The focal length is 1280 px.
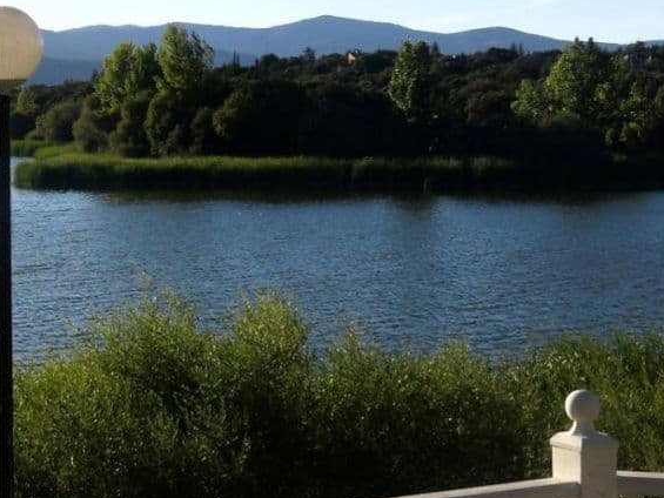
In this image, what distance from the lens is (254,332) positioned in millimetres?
11512

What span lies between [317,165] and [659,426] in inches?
1659

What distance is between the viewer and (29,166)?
53855 mm

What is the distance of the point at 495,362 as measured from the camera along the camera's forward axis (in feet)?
58.6

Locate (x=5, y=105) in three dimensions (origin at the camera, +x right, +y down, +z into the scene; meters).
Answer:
(-1.47, -0.65, 5.68)

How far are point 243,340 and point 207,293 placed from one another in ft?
51.1

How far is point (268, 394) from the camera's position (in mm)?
11069

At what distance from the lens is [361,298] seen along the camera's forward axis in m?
26.5

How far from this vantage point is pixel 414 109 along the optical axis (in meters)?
58.9

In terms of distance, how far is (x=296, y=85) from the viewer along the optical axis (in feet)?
194

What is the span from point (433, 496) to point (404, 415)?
6.03 metres

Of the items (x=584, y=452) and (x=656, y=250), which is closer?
(x=584, y=452)

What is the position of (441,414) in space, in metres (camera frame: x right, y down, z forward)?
(0.98, 1.48, 11.68)

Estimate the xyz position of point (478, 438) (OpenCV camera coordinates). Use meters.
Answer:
(1.31, 1.70, 11.69)

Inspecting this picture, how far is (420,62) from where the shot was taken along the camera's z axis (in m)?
61.6

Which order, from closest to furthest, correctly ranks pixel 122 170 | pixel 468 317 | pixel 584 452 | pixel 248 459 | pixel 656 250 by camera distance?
1. pixel 584 452
2. pixel 248 459
3. pixel 468 317
4. pixel 656 250
5. pixel 122 170

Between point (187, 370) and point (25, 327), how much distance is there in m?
11.5

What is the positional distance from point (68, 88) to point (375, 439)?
209ft

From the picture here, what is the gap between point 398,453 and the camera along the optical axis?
11.3 m

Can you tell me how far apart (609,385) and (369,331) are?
29.7 ft

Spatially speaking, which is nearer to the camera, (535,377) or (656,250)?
(535,377)

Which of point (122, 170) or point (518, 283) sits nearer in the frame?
point (518, 283)

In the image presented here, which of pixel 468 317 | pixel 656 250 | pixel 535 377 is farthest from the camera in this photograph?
pixel 656 250
